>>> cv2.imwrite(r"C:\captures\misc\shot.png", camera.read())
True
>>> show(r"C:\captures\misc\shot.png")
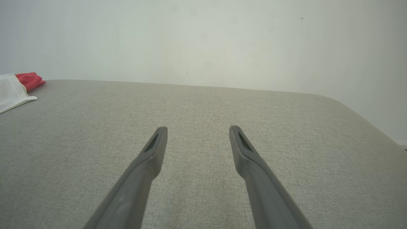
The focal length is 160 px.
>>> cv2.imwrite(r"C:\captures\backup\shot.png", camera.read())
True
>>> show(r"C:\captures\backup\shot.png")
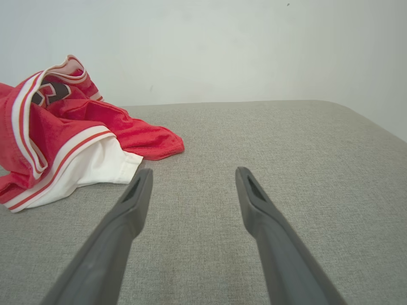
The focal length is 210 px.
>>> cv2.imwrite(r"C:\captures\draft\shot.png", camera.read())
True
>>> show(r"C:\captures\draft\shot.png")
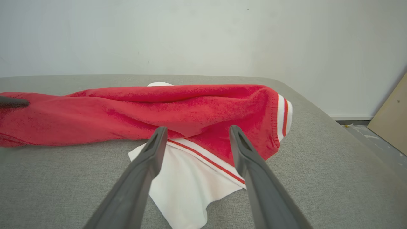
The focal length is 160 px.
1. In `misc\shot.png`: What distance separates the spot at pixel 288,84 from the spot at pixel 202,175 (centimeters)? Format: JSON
{"result_cm": 58.6}
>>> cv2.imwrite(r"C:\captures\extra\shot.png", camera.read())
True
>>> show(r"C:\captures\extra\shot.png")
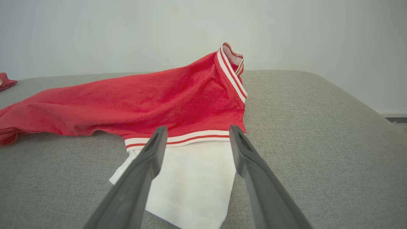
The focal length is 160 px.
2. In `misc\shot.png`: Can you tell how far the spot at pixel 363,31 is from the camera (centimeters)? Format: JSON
{"result_cm": 49.4}
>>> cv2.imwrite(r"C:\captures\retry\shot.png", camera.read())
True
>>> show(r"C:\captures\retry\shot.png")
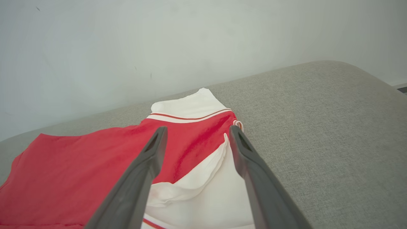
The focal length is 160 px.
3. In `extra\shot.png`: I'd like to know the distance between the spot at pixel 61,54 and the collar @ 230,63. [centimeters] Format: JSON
{"result_cm": 73.3}
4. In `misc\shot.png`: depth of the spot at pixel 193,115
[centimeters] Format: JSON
{"result_cm": 30.9}
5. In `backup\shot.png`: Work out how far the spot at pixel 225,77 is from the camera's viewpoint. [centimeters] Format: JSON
{"result_cm": 64.1}
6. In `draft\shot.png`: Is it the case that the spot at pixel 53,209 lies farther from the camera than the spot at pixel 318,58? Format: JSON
{"result": false}
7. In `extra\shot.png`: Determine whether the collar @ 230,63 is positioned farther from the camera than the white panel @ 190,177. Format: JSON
{"result": true}
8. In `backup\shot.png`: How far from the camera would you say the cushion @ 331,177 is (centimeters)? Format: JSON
{"result_cm": 24.4}
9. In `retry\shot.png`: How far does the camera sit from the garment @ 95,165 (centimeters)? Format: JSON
{"result_cm": 24.7}
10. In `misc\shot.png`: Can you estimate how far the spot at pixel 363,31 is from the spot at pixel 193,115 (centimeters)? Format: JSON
{"result_cm": 67.2}
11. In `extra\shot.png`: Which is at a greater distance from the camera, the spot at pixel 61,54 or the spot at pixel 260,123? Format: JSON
{"result": "spot at pixel 61,54"}
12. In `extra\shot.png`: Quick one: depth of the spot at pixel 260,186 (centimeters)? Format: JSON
{"result_cm": 6.8}
